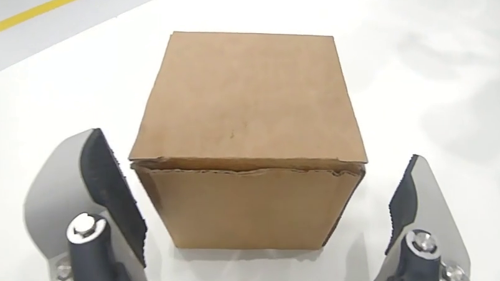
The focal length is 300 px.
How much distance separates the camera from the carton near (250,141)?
4.2 in
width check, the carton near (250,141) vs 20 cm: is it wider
no
